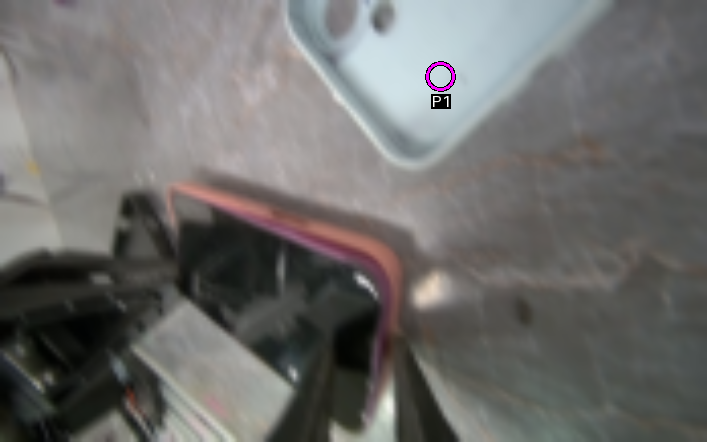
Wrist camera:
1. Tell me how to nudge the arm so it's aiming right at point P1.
right: 0.9 inches, up: 3.4 inches
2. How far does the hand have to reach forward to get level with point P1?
0.8 inches
